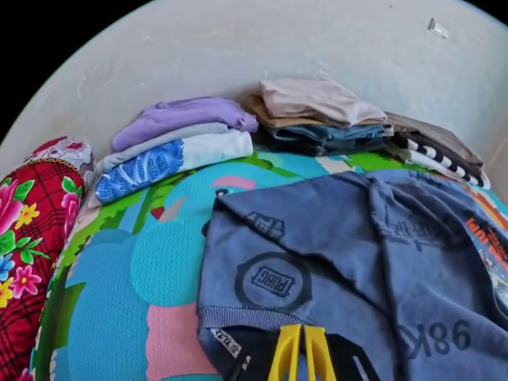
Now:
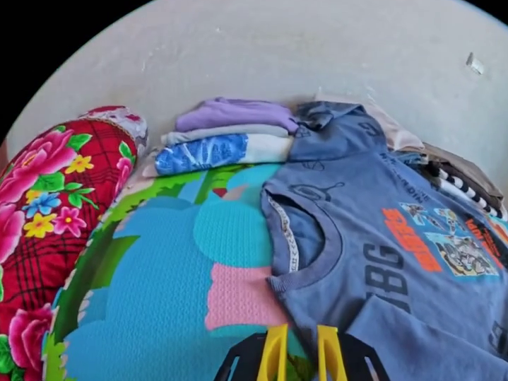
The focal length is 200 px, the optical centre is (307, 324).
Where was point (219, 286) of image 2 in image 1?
[155, 333]
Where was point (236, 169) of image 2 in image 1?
[176, 179]
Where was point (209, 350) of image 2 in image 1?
out of view
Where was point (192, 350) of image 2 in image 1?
out of view
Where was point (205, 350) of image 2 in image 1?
out of view
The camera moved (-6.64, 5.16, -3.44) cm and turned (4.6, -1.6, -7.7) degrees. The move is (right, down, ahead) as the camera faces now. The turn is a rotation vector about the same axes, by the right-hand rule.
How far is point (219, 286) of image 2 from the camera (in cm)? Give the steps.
In image 1: (155, 333)
Lens distortion: too large to triangulate
Depth ≈ 24.0 cm
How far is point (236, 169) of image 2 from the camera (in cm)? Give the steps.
In image 1: (176, 179)
Lens distortion: too large to triangulate
Depth ≈ 40.3 cm
